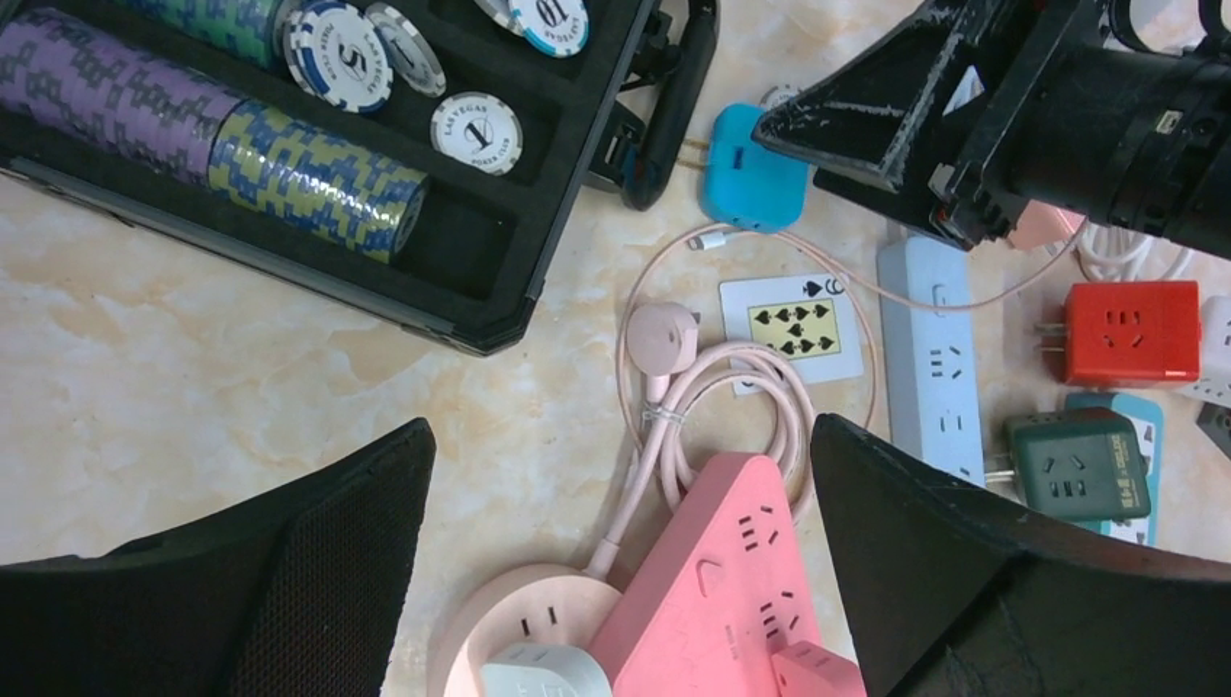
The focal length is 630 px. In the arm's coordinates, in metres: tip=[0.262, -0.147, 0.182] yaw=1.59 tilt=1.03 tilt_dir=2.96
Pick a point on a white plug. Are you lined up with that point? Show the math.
White plug: pixel (536, 668)
Going straight down, the gripper lands at: (514, 430)
Error right in the picture ≈ -0.001 m
Error up in the picture ≈ -0.087 m
Picture right, in the arm's axes = (cos(yaw), sin(yaw)) = (cos(1.59), sin(1.59)) = (-0.019, 1.000)
Picture up, in the arm's axes = (-sin(yaw), cos(yaw)) = (-1.000, -0.019)
Move = error right * picture right + error up * picture up = -0.001 * (-0.019, 1.000) + (-0.087) * (-1.000, -0.019) = (0.087, 0.001) m
Goal = tip + move = (0.262, -0.147) + (0.087, 0.001) = (0.349, -0.146) m
Distance to move = sqrt(0.087^2 + 0.001^2) = 0.087 m
Lined up (within 0.02 m)? 0.087 >= 0.02, so no
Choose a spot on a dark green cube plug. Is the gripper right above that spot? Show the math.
Dark green cube plug: pixel (1074, 449)
Going straight down, the gripper lands at: (514, 430)
Error right in the picture ≈ 0.299 m
Error up in the picture ≈ -0.010 m
Picture right, in the arm's axes = (cos(yaw), sin(yaw)) = (cos(1.59), sin(1.59)) = (-0.019, 1.000)
Picture up, in the arm's axes = (-sin(yaw), cos(yaw)) = (-1.000, -0.019)
Move = error right * picture right + error up * picture up = 0.299 * (-0.019, 1.000) + (-0.010) * (-1.000, -0.019) = (0.004, 0.299) m
Goal = tip + move = (0.262, -0.147) + (0.004, 0.299) = (0.266, 0.152) m
Distance to move = sqrt(0.004^2 + 0.299^2) = 0.299 m
Lined up (within 0.02 m)? 0.299 >= 0.02, so no
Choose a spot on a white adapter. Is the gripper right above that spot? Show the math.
White adapter: pixel (921, 265)
Going straight down, the gripper lands at: (514, 430)
Error right in the picture ≈ 0.227 m
Error up in the picture ≈ 0.096 m
Picture right, in the arm's axes = (cos(yaw), sin(yaw)) = (cos(1.59), sin(1.59)) = (-0.019, 1.000)
Picture up, in the arm's axes = (-sin(yaw), cos(yaw)) = (-1.000, -0.019)
Move = error right * picture right + error up * picture up = 0.227 * (-0.019, 1.000) + 0.096 * (-1.000, -0.019) = (-0.100, 0.225) m
Goal = tip + move = (0.262, -0.147) + (-0.100, 0.225) = (0.162, 0.078) m
Distance to move = sqrt((-0.100)^2 + 0.225^2) = 0.246 m
Lined up (within 0.02 m)? 0.246 >= 0.02, so no
